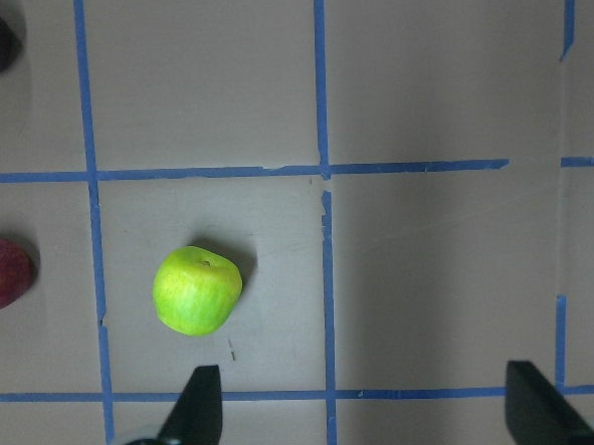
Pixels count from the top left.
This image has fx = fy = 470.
For the fingertips to be even with the maroon apple, the arm must advance 29 cm.
